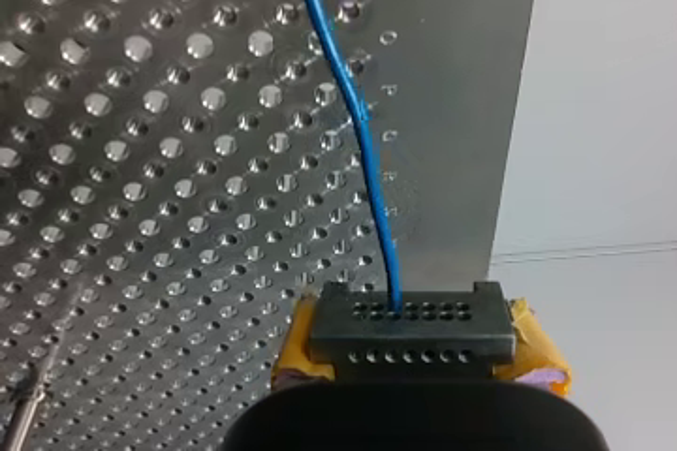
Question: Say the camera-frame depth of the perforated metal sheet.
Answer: 223 millimetres

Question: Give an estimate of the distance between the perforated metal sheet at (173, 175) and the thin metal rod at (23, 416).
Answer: 185 millimetres

